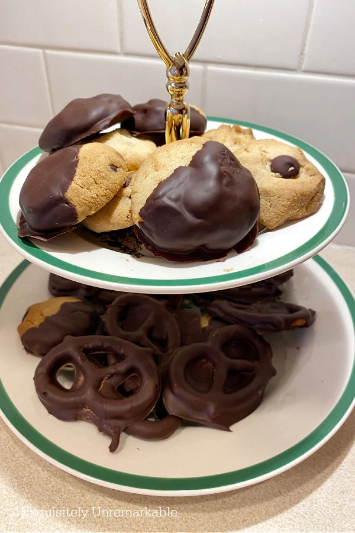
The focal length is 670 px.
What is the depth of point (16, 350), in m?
0.483
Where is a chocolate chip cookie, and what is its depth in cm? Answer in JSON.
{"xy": [69, 189], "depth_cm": 38.1}
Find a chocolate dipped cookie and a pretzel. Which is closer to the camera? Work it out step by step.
Chocolate dipped cookie: at (194, 202), depth ≈ 36.7 cm
Pretzel: at (100, 382), depth ≈ 44.2 cm
Depths: 36.7 < 44.2
Closer to the camera: chocolate dipped cookie
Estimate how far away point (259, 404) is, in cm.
45.0
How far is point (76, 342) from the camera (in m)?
0.460
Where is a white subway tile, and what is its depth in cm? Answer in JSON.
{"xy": [111, 77], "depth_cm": 61.0}
